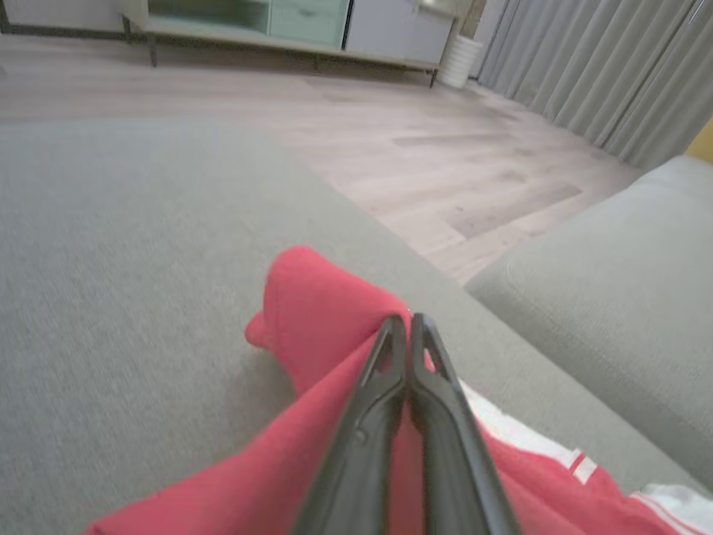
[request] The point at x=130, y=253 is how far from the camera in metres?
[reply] 0.30 metres.
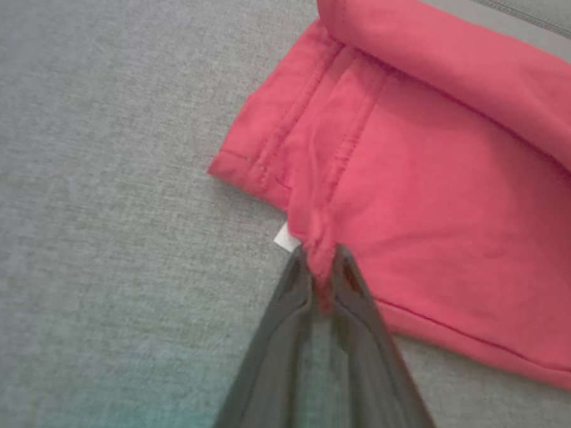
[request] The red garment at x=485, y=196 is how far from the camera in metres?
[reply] 0.11 metres.
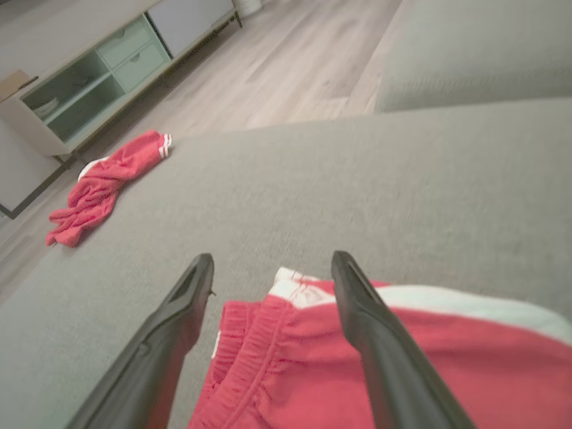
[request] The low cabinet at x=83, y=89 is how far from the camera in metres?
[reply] 1.73 metres.
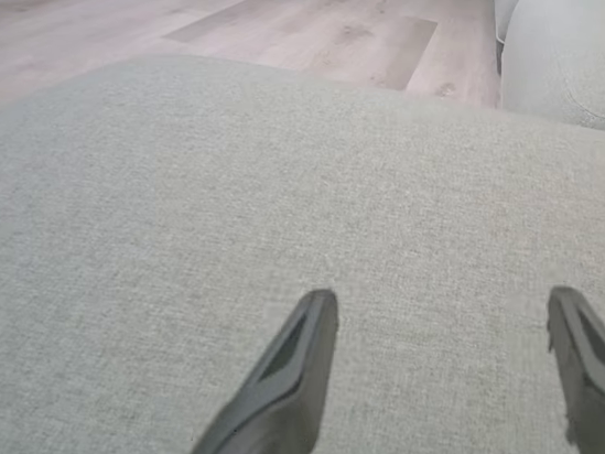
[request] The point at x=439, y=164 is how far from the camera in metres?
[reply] 0.33 metres.
